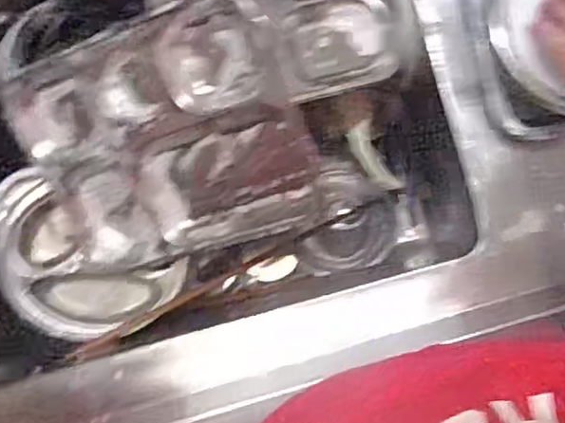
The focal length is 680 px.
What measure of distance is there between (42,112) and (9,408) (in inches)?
11.33

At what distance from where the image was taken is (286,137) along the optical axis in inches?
26.00

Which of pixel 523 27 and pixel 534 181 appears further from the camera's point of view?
pixel 534 181

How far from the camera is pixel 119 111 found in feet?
2.29

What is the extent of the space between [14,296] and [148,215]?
0.17 meters

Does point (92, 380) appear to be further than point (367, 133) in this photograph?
No

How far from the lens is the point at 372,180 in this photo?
805 mm

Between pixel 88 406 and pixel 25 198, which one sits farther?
pixel 25 198

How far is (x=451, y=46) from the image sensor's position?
0.64 meters

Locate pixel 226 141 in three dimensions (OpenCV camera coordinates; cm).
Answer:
(-5.4, -6.9, 68.0)

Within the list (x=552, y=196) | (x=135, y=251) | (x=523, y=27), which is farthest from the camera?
(x=135, y=251)

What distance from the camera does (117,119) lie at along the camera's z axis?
0.70 meters

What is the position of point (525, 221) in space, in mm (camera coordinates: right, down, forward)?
(243, 10, 662)

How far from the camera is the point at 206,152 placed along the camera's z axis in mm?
689

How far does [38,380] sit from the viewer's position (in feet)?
2.19

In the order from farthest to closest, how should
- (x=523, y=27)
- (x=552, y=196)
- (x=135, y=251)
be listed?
(x=135, y=251), (x=552, y=196), (x=523, y=27)

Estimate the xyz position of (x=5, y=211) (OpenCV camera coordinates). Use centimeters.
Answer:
(-29.1, 0.0, 76.2)

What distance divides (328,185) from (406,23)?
233 mm

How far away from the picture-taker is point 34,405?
2.137 feet

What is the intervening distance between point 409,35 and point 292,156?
175 millimetres

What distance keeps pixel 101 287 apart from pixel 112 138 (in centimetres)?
21.1

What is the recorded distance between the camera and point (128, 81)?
0.68m

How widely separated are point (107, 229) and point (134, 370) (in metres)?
0.17
